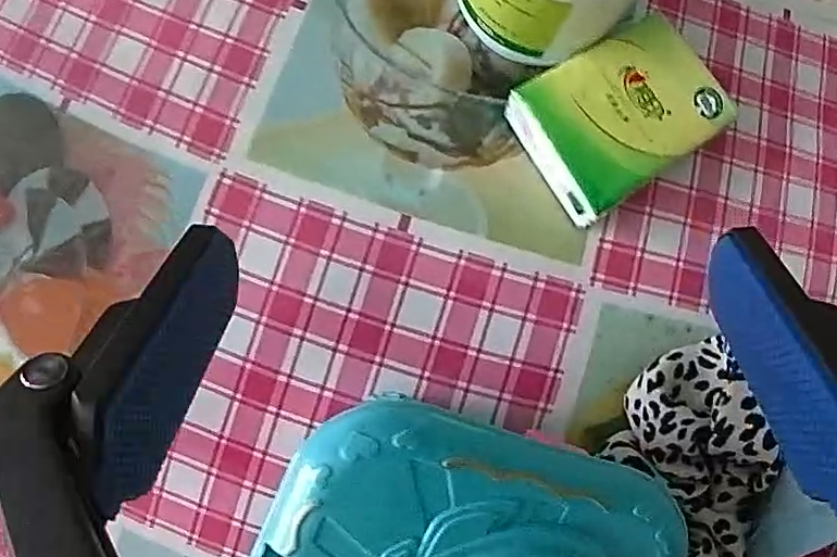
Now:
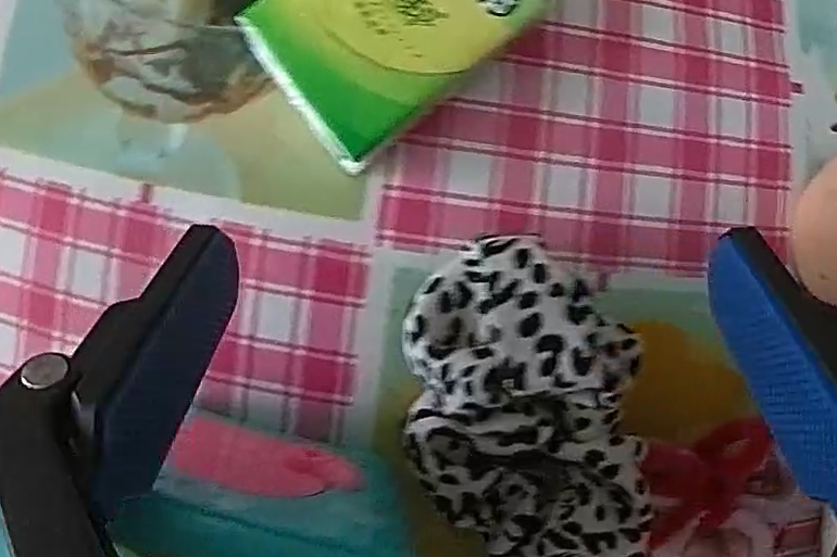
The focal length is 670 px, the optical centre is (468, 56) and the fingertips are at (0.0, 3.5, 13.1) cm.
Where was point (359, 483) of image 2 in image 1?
[588, 472]
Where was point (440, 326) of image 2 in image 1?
[670, 384]
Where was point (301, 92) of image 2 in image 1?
[558, 157]
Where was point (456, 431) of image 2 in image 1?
[645, 463]
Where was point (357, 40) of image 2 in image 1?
[607, 123]
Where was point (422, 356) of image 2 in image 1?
[654, 400]
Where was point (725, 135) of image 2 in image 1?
out of view
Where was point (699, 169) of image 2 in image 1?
[826, 253]
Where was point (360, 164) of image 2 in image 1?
[590, 220]
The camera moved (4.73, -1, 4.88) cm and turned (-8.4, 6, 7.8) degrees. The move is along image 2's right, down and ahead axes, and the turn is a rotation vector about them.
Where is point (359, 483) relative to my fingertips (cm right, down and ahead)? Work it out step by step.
In image 1: (588, 472)
Lens distortion: too large to triangulate
Depth by eye: about 11.4 cm
Right of the camera: about -2.2 cm
Down from the camera: about 8.6 cm
Offset = (right, down, depth) - fingertips = (-2.2, 8.6, 11.4) - (0.0, 3.5, 13.1) = (-2.2, 5.1, -1.7) cm
If I closed now, would that point be between the fingertips? no
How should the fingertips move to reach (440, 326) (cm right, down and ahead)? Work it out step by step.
In image 1: (670, 384)
Lens distortion: too large to triangulate
Depth by eye: about 13.9 cm
Right of the camera: about -0.6 cm
Down from the camera: about 5.9 cm
Offset = (right, down, depth) - fingertips = (-0.6, 5.9, 13.9) - (0.0, 3.5, 13.1) = (-0.6, 2.4, 0.8) cm
If I closed now, would that point be between the fingertips? no
